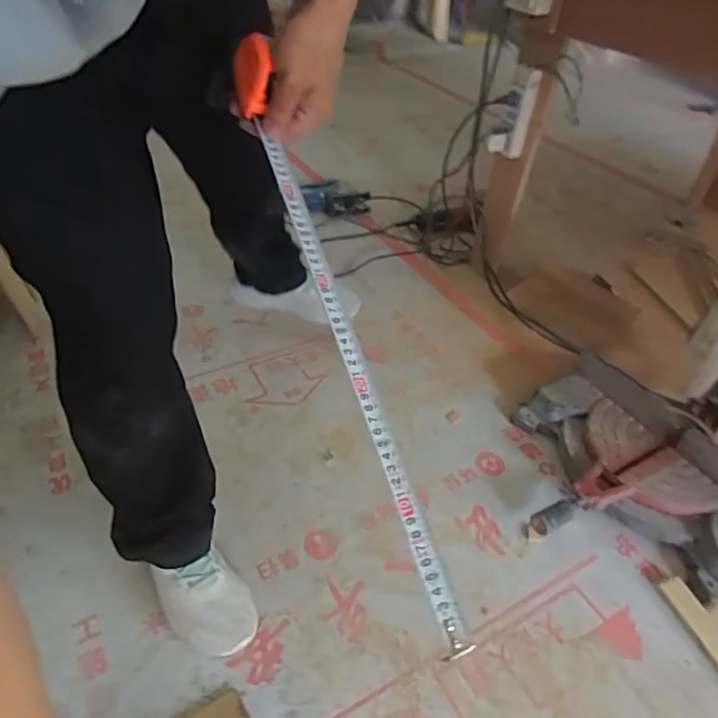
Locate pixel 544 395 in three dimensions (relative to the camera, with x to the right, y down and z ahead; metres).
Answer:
(0.349, 0.068, 1.034)

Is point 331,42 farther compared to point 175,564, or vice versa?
point 175,564

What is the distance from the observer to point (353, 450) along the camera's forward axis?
1.02 metres

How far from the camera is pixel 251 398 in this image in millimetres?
1102

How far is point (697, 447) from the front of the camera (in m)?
0.92

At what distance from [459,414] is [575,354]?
33.2 cm

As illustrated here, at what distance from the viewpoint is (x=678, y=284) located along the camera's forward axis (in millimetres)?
1464

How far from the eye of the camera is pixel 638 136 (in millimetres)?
1968

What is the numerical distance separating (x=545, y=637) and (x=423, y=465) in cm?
32.8

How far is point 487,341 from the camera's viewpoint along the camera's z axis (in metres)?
1.29

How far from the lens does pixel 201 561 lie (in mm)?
753

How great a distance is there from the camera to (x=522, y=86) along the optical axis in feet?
3.71

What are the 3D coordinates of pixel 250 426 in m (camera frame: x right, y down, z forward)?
(-0.208, 0.130, 1.052)

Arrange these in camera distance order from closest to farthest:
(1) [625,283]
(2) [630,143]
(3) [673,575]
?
(3) [673,575] < (1) [625,283] < (2) [630,143]

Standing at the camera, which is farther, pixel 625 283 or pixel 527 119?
pixel 625 283

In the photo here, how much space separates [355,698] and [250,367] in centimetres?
65.5

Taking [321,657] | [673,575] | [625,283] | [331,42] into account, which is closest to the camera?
[331,42]

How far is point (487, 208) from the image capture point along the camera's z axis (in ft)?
4.48

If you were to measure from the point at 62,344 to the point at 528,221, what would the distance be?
1552 millimetres

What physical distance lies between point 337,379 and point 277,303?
209 millimetres

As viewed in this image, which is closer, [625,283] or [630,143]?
[625,283]

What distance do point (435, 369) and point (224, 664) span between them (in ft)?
2.24

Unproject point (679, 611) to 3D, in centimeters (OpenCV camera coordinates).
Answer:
(46.8, 36.9, 80.1)
